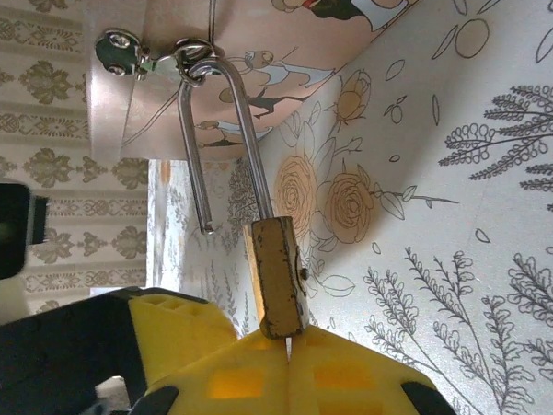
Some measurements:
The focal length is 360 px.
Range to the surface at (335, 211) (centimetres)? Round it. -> 14
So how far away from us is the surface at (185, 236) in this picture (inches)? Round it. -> 15
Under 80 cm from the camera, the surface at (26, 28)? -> yes
